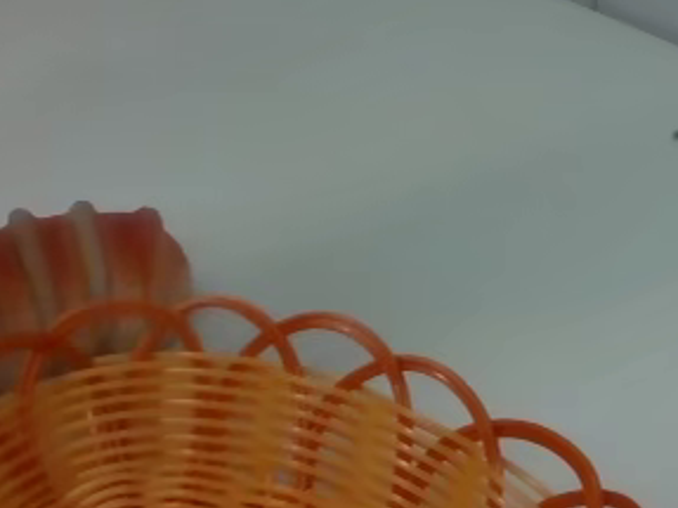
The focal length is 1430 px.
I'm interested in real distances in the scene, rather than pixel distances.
The point at (424, 128) lies at a distance from the point at (369, 402) of about 21.6 cm.
Seen from the camera, the point at (109, 223) lies at a depth of 41.4 cm.
Between the point at (362, 308) and the point at (369, 402), the object deeper in the scene is the point at (362, 308).
The point at (211, 400) appears at a camera distance of 35.3 cm.
Weighing the point at (424, 128) against the point at (596, 265) for camera distance, the nearer is the point at (596, 265).
